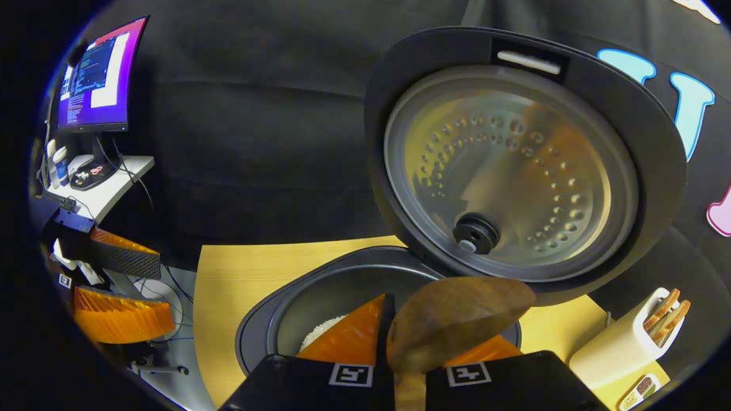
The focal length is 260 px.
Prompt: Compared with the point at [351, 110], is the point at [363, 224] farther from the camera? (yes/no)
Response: yes

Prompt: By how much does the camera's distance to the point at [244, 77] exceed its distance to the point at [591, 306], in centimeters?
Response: 30.6

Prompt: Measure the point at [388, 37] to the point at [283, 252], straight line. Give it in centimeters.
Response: 90.3

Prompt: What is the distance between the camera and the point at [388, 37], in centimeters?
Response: 75.9

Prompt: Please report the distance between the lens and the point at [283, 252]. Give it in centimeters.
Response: 50.8

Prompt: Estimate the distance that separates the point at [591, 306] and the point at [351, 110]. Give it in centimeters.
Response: 116.8

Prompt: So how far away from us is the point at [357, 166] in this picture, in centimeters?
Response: 113.8

